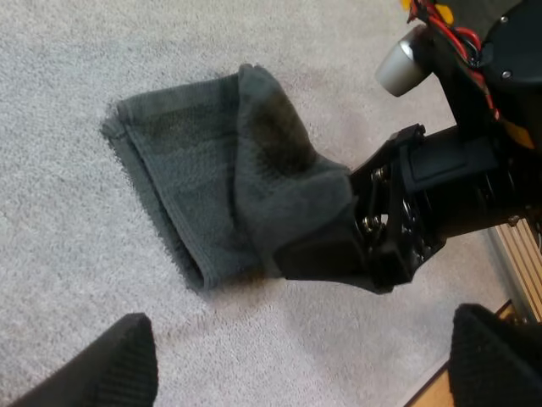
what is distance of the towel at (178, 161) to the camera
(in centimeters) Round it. about 35cm
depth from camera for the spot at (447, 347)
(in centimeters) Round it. about 47cm
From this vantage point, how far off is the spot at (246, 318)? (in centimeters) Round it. about 35cm
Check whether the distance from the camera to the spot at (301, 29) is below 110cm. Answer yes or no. yes
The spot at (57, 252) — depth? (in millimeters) about 282mm
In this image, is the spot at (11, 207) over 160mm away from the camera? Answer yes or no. yes
